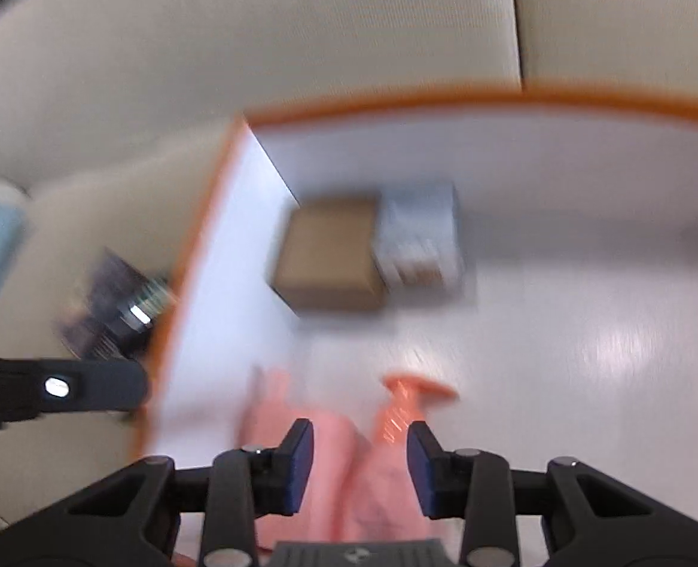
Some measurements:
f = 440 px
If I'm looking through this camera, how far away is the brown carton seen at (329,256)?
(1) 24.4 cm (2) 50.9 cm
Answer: (1)
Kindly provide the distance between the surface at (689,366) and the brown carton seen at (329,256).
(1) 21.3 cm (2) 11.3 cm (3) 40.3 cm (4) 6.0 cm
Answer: (1)
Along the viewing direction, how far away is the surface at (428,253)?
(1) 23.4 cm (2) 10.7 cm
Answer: (1)
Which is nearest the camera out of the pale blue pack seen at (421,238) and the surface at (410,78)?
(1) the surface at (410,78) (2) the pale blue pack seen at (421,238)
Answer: (2)
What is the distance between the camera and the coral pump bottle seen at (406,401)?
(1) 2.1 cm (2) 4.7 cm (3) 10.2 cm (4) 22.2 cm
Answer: (4)
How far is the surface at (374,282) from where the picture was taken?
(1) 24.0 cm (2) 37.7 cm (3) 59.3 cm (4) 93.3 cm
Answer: (1)
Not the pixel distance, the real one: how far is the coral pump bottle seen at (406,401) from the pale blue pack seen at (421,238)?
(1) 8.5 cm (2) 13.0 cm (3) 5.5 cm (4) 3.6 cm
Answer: (1)
